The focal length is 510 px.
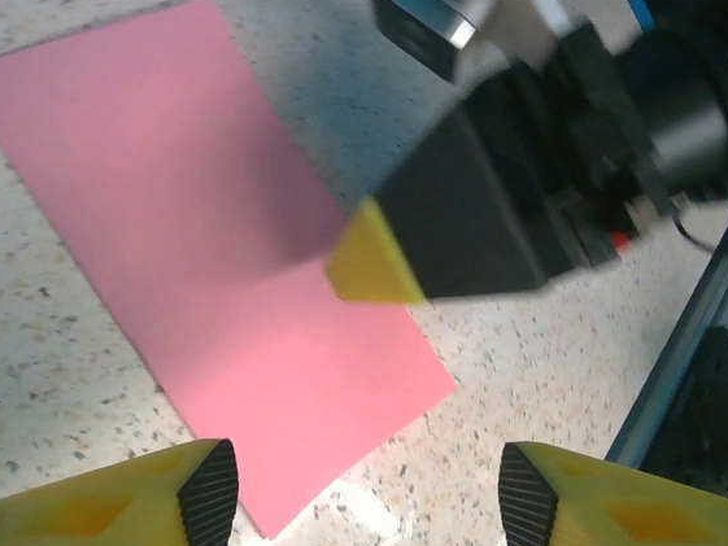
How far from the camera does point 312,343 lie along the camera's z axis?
0.211 metres

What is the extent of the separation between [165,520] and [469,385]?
0.680ft

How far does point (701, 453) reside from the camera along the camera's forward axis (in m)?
0.344

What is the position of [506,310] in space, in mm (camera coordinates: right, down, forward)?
(80, 21, 285)

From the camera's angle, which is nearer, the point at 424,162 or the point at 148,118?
the point at 424,162

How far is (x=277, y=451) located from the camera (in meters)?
0.192

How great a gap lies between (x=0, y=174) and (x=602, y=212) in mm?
189

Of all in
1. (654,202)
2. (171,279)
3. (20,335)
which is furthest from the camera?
(171,279)

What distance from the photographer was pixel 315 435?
0.202 metres

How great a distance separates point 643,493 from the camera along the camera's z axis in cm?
6.9

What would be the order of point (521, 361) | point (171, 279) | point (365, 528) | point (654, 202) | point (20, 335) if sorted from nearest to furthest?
1. point (654, 202)
2. point (20, 335)
3. point (171, 279)
4. point (365, 528)
5. point (521, 361)

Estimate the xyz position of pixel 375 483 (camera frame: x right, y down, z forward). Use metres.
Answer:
(0.005, 0.089, 0.213)

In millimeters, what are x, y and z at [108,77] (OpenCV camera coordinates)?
(-96, -74, 189)

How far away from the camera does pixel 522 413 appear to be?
27.3 cm

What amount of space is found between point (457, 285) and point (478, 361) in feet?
0.428

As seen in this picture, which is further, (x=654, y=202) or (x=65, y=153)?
(x=65, y=153)

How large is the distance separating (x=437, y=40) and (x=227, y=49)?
9.9 centimetres

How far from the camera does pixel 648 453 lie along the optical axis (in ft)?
1.085

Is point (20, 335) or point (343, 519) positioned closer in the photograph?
point (20, 335)

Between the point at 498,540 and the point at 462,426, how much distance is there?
5.8 centimetres

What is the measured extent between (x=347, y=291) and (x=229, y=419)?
67mm

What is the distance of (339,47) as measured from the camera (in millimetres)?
260

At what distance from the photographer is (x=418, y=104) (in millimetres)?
283
